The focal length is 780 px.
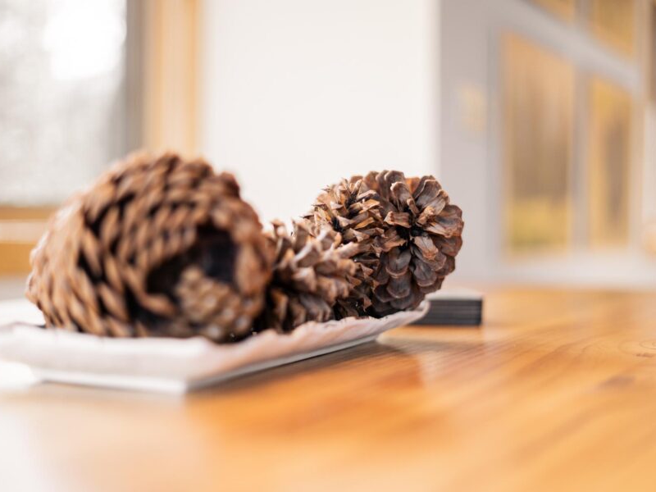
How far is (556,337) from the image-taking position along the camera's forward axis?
0.68 meters

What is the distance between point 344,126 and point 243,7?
0.57 m

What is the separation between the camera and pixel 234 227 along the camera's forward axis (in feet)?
1.29

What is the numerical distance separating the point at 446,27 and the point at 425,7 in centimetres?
10

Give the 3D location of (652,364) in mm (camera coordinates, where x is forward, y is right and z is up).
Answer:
(535, 222, -81)

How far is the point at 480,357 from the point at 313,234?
0.49 ft

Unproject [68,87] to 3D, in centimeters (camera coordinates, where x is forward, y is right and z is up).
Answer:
(232, -78, 47)

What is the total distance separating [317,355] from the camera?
532mm

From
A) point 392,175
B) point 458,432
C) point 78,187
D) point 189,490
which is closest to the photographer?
point 189,490

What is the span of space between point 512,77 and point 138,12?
51.6 inches

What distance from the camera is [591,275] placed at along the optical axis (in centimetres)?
371

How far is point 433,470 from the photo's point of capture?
283mm

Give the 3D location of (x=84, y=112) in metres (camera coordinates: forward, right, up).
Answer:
(2.38, -0.75, 0.41)

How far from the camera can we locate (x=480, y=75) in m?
2.59

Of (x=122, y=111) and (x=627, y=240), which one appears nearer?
(x=122, y=111)

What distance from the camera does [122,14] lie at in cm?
250

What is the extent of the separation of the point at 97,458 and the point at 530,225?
9.28ft

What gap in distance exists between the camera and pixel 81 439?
0.32 meters

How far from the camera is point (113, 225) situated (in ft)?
1.25

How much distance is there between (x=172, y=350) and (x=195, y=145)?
94.5 inches

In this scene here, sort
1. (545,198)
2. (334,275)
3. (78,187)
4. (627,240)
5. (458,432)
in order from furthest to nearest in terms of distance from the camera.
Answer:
(627,240) > (545,198) > (78,187) > (334,275) > (458,432)

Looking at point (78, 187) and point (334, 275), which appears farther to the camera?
point (78, 187)

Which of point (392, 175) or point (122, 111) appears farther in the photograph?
point (122, 111)
